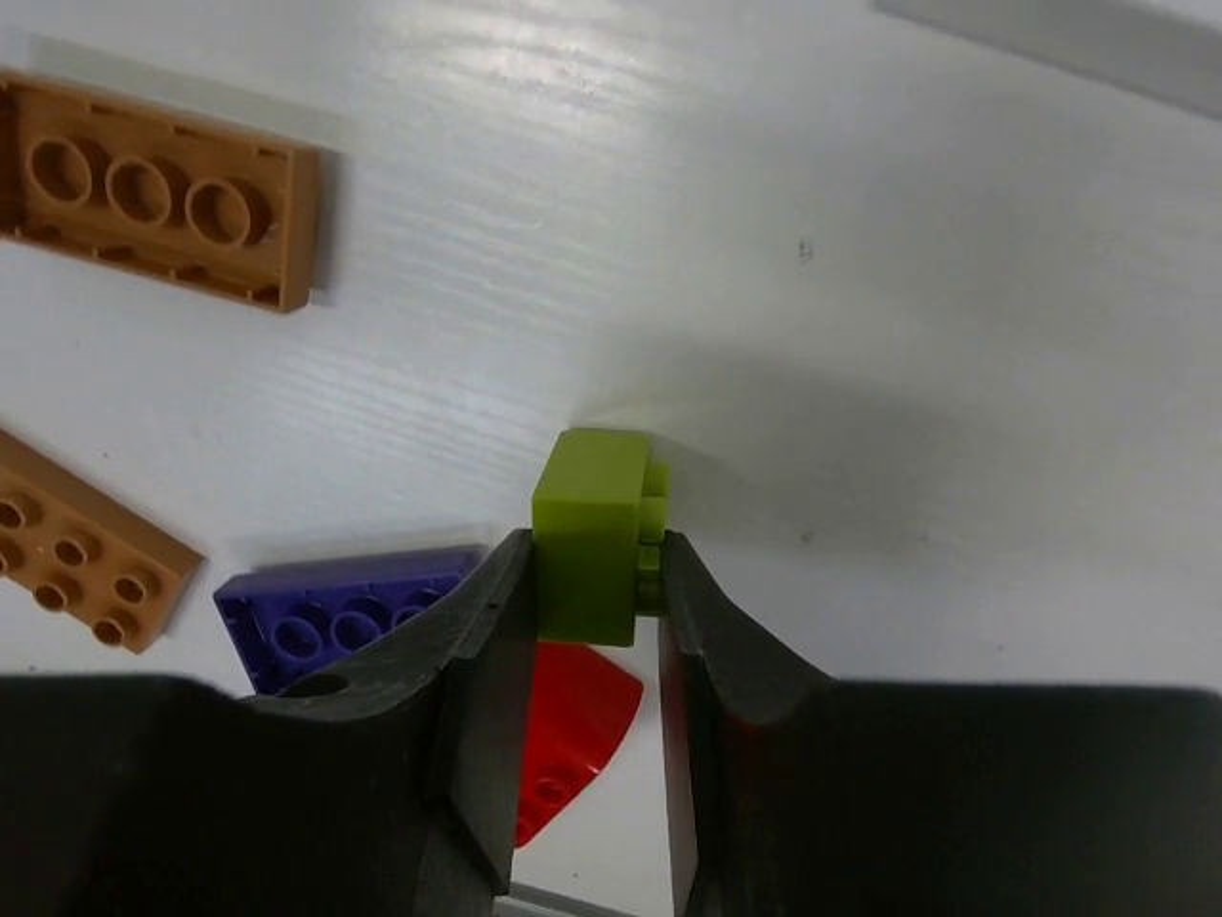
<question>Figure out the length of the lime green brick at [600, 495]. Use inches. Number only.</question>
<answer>1.7</answer>
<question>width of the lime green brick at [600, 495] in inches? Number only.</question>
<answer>0.9</answer>
